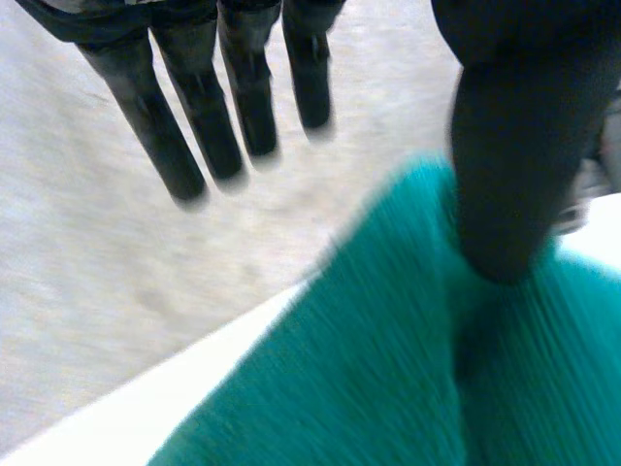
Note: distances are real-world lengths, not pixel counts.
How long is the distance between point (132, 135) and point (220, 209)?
189 millimetres

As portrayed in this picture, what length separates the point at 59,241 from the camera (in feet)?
1.763

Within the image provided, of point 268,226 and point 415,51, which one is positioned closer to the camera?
point 268,226

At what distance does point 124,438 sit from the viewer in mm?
410

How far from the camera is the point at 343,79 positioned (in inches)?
36.68

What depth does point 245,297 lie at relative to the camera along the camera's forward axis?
28.19 inches

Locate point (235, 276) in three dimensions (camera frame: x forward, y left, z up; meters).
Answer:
(0.707, 0.141, -0.074)

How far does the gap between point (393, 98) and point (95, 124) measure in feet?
2.498

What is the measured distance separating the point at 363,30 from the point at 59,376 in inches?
39.22

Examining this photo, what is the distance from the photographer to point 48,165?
0.535 meters

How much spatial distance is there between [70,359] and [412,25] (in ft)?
3.939

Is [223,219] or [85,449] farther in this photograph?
[223,219]

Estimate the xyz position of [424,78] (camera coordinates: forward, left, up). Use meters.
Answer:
(1.157, -0.345, 0.483)

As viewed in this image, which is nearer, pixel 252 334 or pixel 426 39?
pixel 252 334

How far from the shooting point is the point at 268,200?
76.6cm

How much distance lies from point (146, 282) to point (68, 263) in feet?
0.367

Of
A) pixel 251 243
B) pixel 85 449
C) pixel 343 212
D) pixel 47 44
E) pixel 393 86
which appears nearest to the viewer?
pixel 85 449

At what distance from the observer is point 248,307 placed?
718 millimetres

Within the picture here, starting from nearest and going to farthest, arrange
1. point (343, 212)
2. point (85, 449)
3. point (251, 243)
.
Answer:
point (85, 449), point (251, 243), point (343, 212)

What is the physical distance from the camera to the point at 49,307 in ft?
1.718

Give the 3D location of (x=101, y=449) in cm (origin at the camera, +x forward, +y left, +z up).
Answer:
(40.7, 22.7, -23.0)

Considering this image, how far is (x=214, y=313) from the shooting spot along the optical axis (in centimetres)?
67.5

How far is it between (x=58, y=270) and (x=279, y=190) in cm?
41.1
